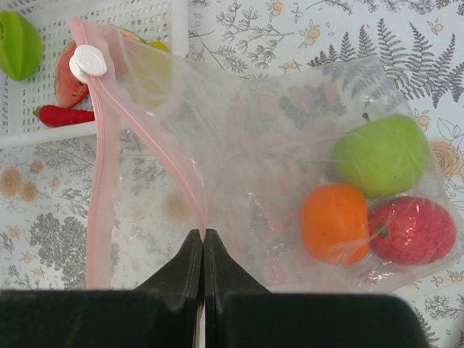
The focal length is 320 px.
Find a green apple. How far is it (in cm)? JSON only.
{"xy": [383, 155], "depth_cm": 28.3}
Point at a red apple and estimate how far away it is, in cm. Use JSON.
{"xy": [412, 229], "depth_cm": 27.1}
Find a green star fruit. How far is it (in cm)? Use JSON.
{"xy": [18, 44], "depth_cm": 43.7}
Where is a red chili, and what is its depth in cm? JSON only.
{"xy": [63, 115], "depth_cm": 41.6}
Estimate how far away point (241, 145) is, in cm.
38.0
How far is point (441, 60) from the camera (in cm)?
32.5
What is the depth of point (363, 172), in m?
0.297
